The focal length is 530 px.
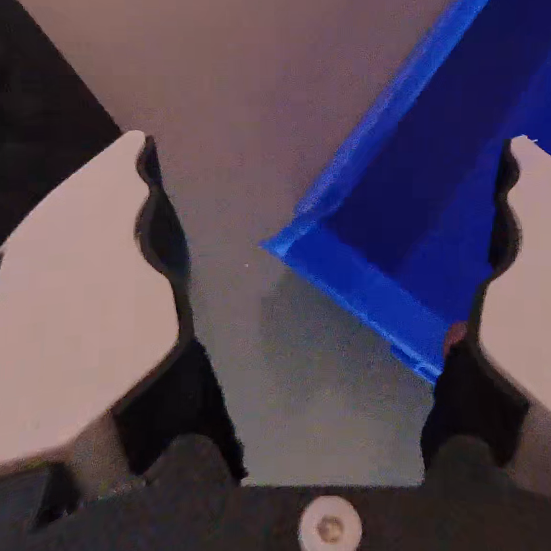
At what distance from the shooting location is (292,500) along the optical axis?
58 millimetres

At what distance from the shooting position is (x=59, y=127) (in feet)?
0.576

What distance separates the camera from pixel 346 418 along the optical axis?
0.742ft

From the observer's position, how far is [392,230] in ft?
0.710

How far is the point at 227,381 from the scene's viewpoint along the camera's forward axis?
0.216 m

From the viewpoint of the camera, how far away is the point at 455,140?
0.215 m

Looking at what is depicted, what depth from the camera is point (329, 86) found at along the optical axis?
20.5 cm

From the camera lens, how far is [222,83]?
0.198 meters

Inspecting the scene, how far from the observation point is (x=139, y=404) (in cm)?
7.4
